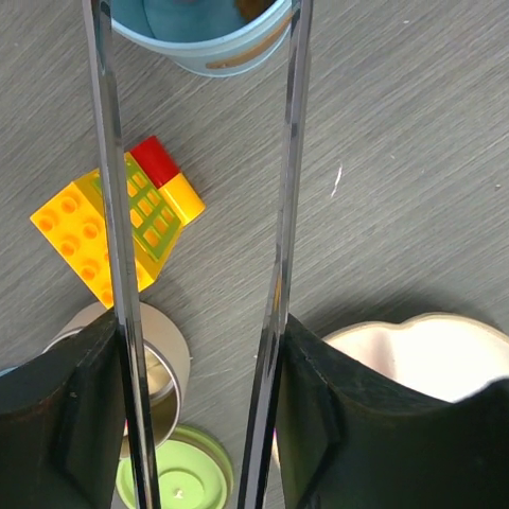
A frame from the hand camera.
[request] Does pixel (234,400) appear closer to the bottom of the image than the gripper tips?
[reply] yes
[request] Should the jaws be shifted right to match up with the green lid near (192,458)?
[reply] no
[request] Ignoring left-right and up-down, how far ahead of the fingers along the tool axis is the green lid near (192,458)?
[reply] 4.5cm
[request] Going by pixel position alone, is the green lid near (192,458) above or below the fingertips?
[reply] below
